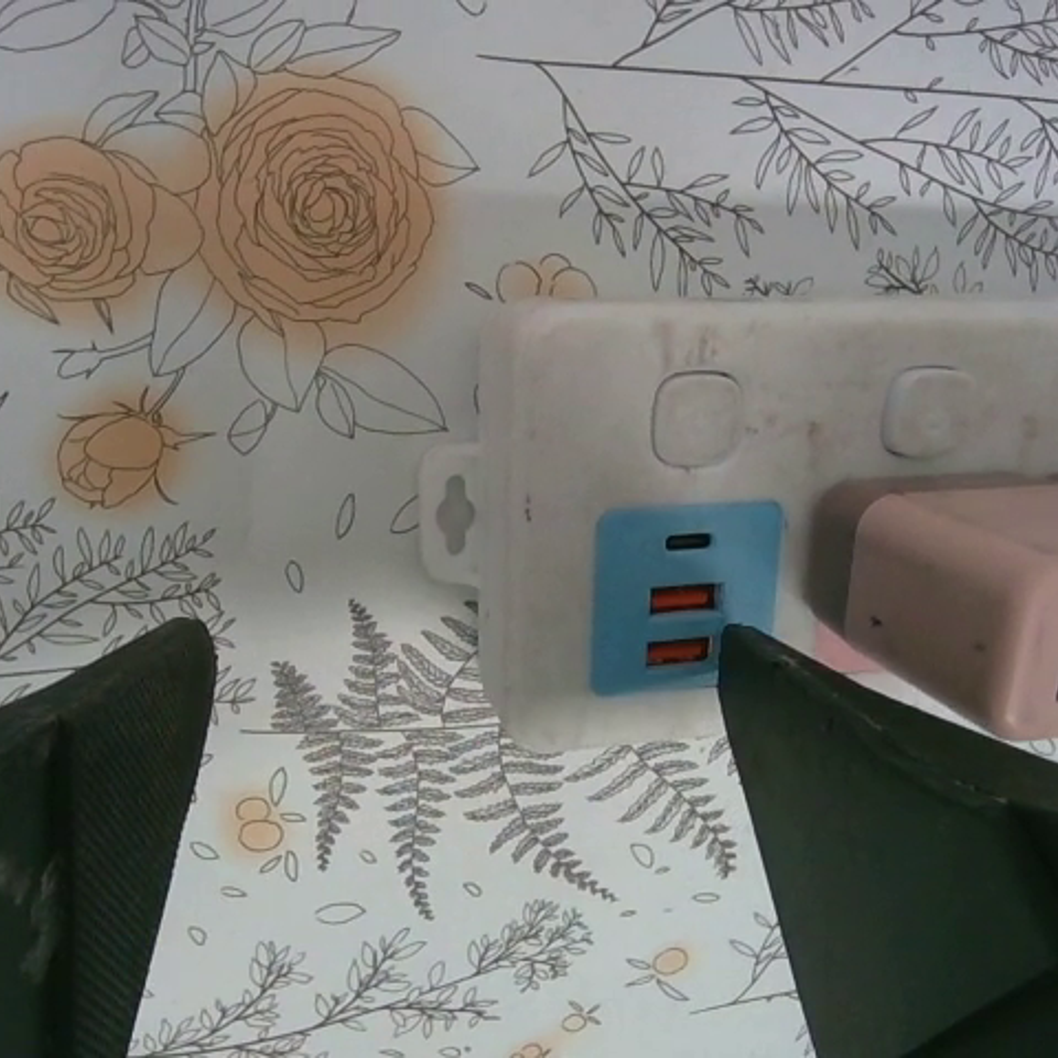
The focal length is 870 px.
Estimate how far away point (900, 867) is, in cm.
8.5
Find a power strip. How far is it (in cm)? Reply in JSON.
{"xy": [666, 402], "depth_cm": 13.8}
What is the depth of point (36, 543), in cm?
15.6
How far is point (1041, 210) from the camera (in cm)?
17.3
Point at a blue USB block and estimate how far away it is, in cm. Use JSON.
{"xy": [710, 556], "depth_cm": 14.5}
